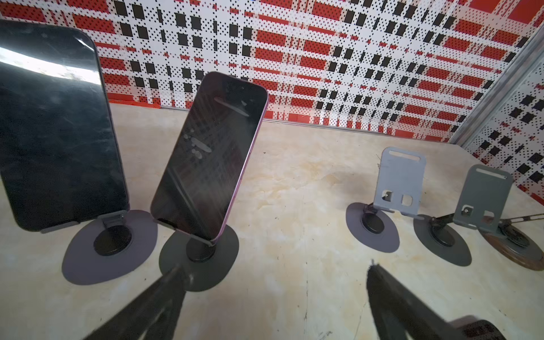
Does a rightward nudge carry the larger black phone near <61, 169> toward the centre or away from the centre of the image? Toward the centre
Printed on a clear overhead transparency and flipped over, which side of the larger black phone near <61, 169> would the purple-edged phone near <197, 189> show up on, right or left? Left
